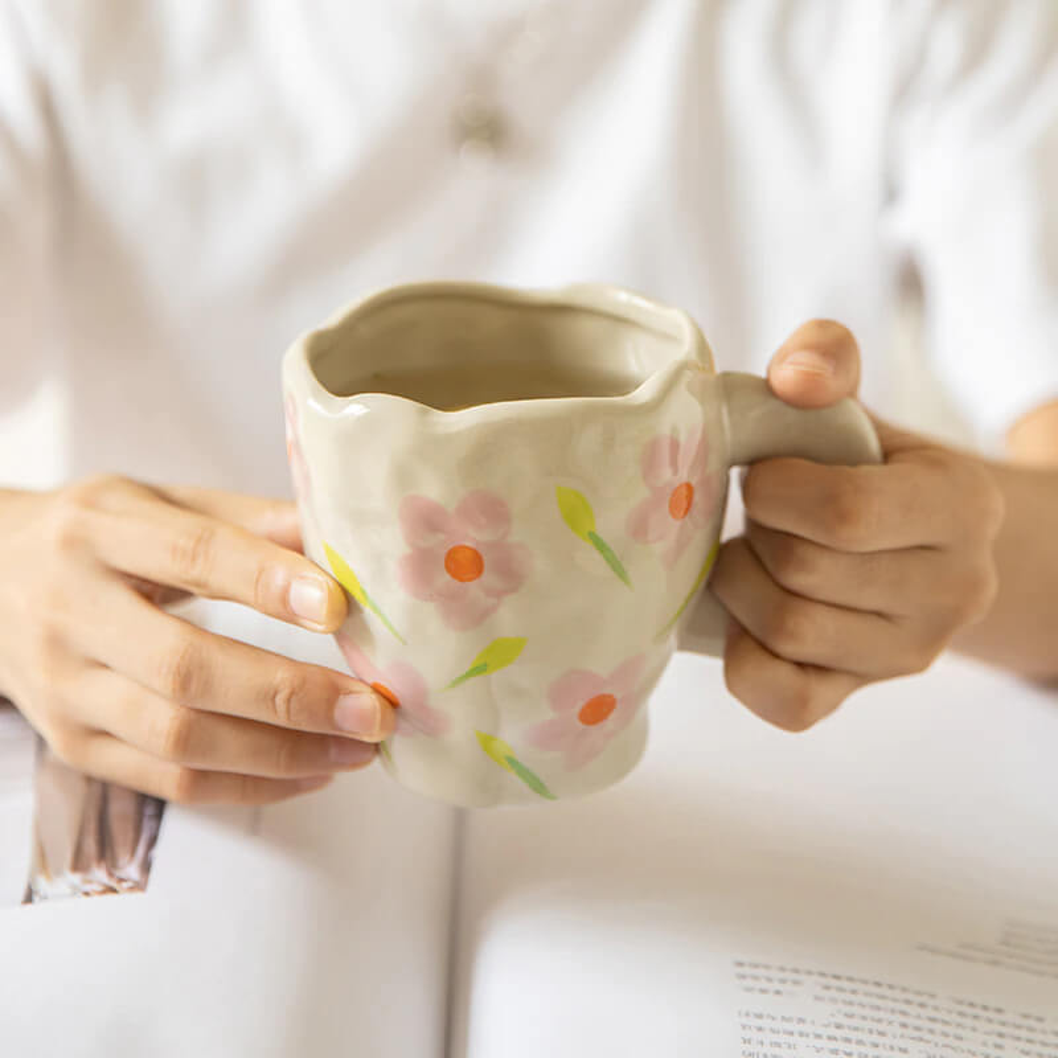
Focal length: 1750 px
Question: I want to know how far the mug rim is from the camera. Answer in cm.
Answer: Roughly 40.8 cm

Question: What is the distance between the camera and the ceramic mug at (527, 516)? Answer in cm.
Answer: Roughly 34.4 cm

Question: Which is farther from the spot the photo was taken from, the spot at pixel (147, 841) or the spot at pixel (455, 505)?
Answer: The spot at pixel (147, 841)

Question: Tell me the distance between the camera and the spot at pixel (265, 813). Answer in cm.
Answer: Roughly 44.8 cm

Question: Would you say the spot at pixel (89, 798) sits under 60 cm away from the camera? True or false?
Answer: True

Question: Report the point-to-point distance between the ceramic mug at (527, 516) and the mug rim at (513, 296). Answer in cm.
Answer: Roughly 8.3 cm

